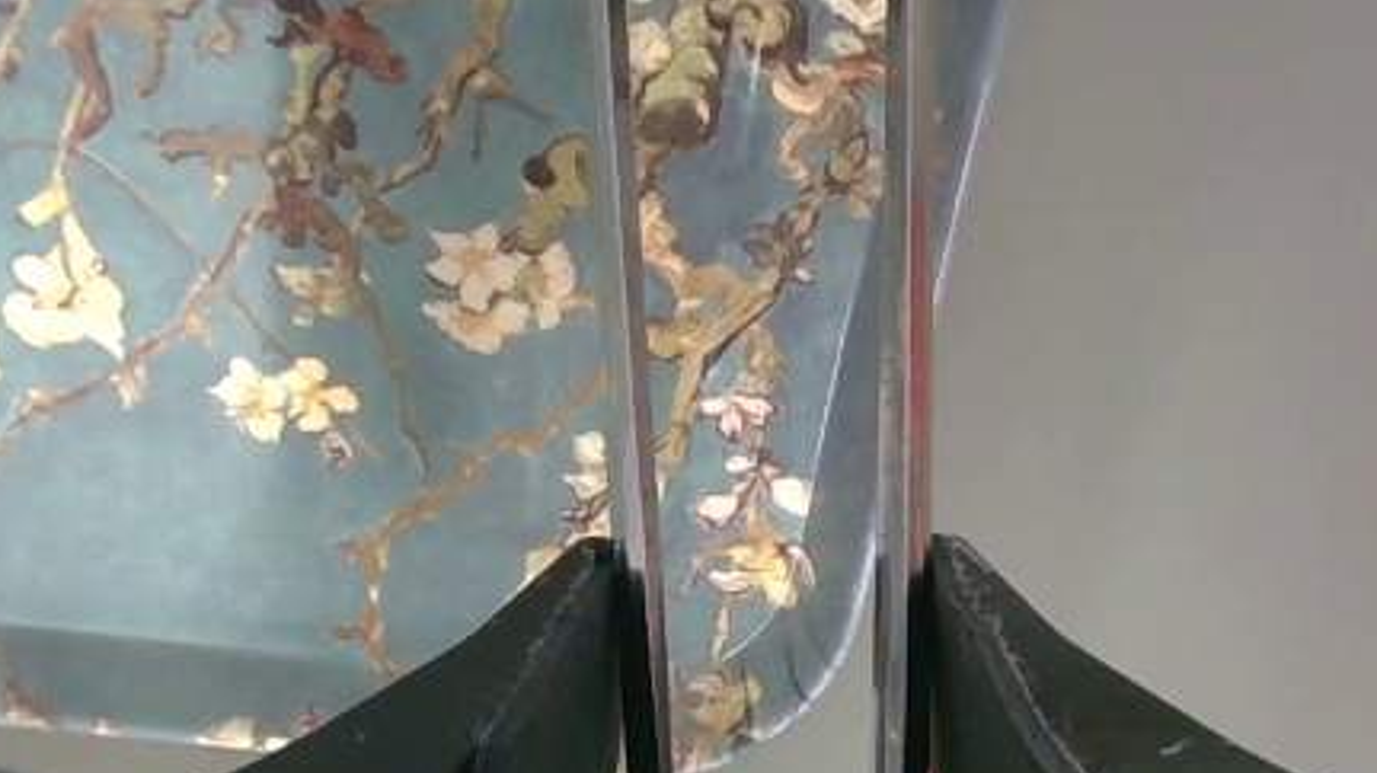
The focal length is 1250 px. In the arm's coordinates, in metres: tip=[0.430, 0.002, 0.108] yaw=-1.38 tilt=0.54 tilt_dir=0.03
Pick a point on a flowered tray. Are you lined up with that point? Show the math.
Flowered tray: pixel (113, 442)
Going straight down, the gripper lands at: (733, 360)
Error right in the picture ≈ -0.113 m
Error up in the picture ≈ -0.012 m
Picture right, in the arm's axes = (cos(yaw), sin(yaw)) = (cos(-1.38), sin(-1.38)) = (0.190, -0.982)
Picture up, in the arm's axes = (-sin(yaw), cos(yaw)) = (0.982, 0.190)
Move = error right * picture right + error up * picture up = -0.113 * (0.190, -0.982) + (-0.012) * (0.982, 0.190) = (-0.033, 0.109) m
Goal = tip + move = (0.430, 0.002) + (-0.033, 0.109) = (0.397, 0.111) m
Distance to move = sqrt((-0.033)^2 + 0.109^2) = 0.114 m
Lined up (within 0.02 m)? 0.114 >= 0.02, so no
